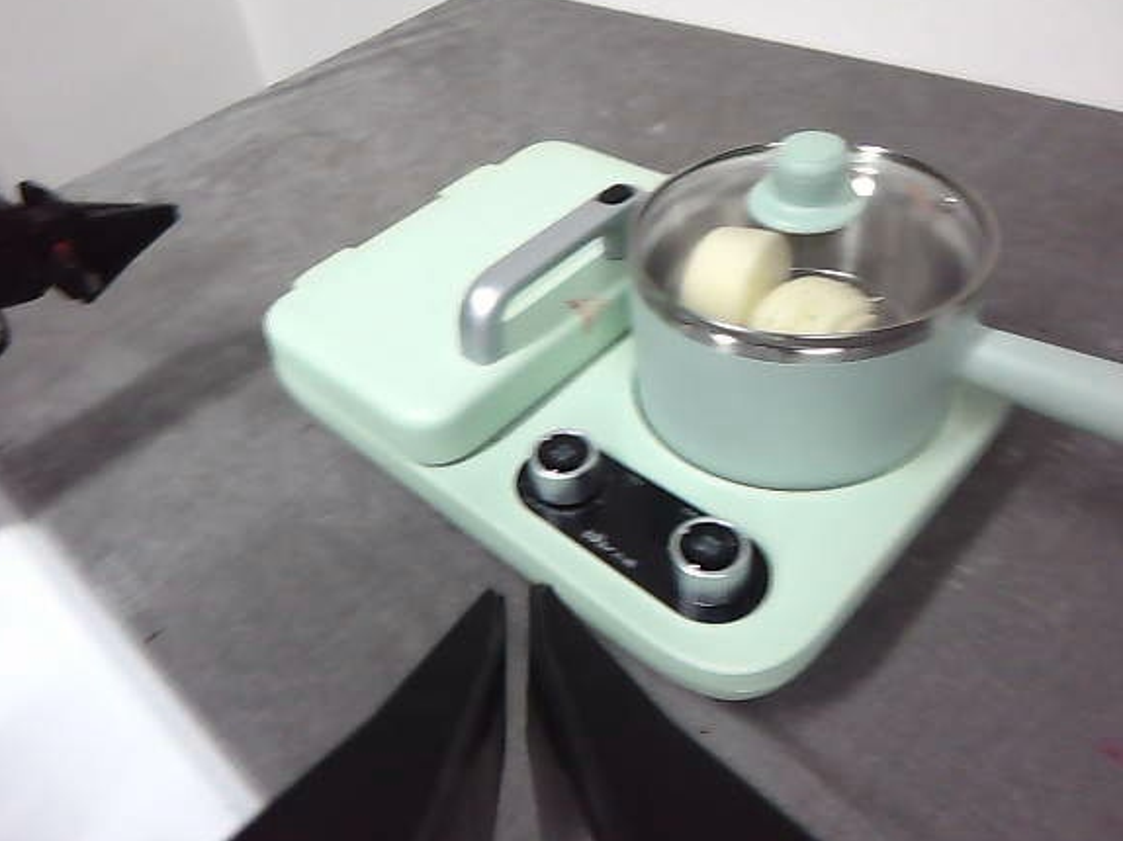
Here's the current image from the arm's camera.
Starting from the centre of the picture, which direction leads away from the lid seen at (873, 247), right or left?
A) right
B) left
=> B
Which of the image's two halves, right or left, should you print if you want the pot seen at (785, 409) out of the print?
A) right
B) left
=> B
